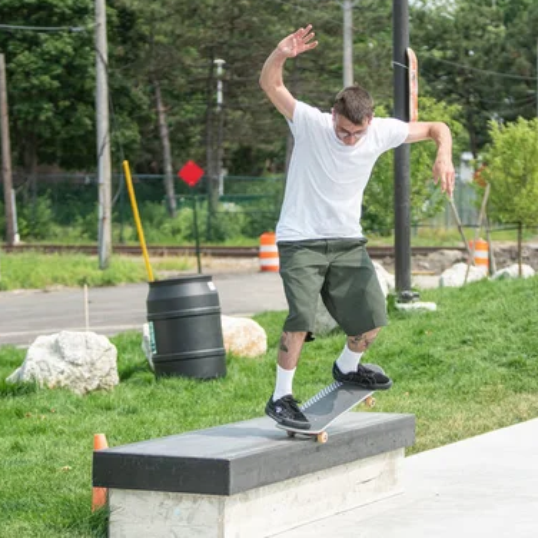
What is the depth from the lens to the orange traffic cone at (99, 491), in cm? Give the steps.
Edges: (100, 433), (99, 509)
True span across the view ≈ 37.8 cm
Apparent span = √((100 − 99)² + (509 − 433)²) = 76 px
Focal length ≈ 1310 px
Depth = focal length × true span / apparent span = 1310 × 37.8 / 76 = 651.6 cm
